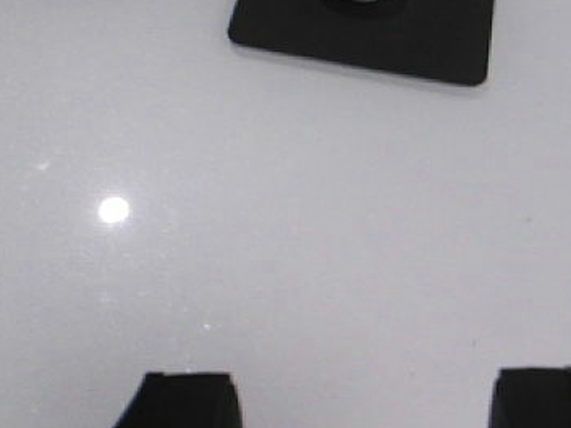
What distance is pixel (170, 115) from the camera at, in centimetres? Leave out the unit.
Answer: 46.3
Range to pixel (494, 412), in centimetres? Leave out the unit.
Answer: 10.7
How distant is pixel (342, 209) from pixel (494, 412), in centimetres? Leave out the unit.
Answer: 32.9
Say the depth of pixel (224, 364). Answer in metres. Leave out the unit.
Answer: 0.388
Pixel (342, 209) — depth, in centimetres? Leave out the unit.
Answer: 43.5
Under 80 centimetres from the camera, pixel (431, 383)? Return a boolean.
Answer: true
